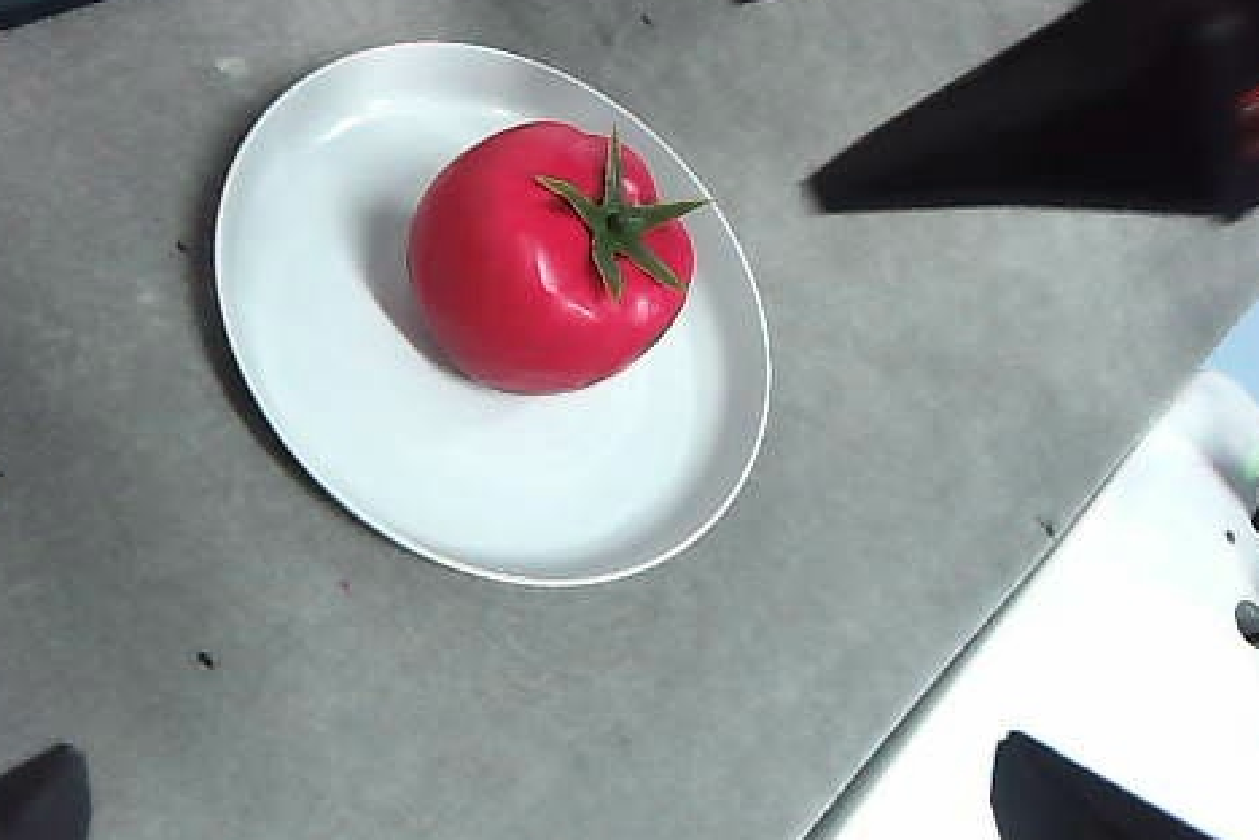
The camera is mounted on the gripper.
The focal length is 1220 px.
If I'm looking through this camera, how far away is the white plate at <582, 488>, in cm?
The depth is 39 cm.
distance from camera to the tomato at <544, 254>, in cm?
Somewhere near 34 cm.
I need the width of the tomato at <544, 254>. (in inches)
Something like 3 in.
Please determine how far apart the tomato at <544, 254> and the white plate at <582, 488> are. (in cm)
Roughly 8 cm in a straight line.
